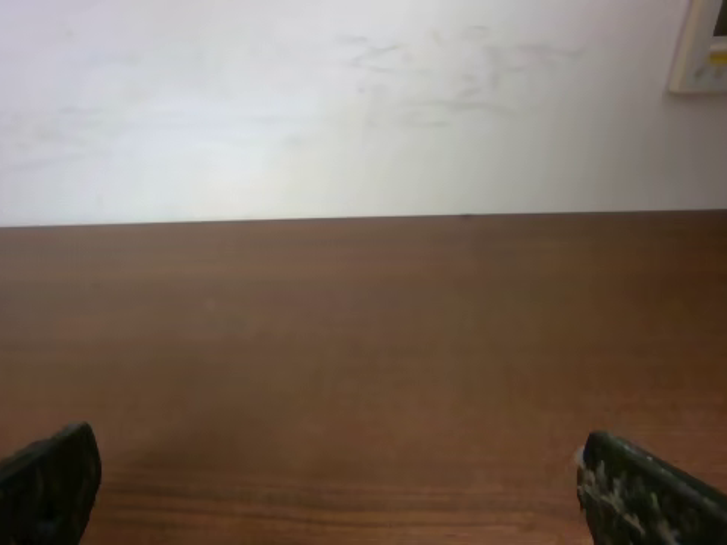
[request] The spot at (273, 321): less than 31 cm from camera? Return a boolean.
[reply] false
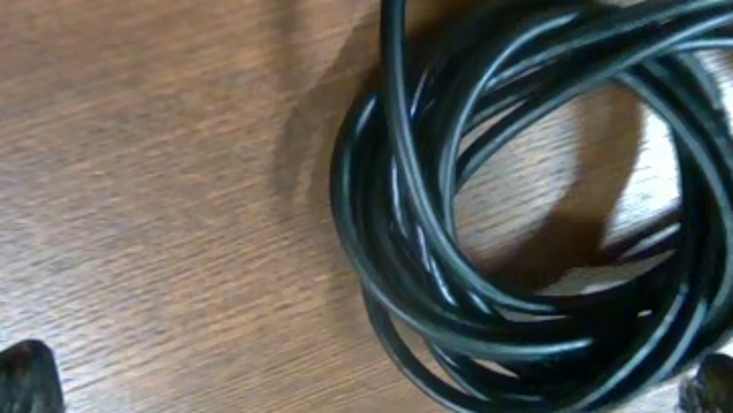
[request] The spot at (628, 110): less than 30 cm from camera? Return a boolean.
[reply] true
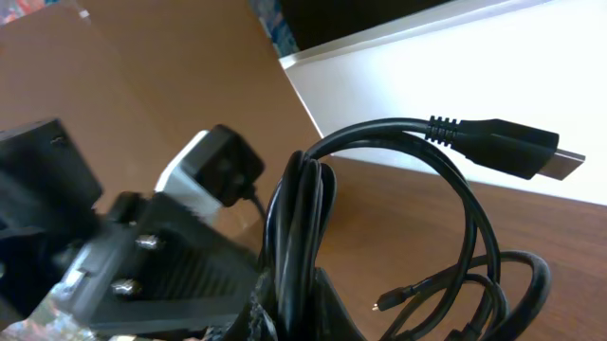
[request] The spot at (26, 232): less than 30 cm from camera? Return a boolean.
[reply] true
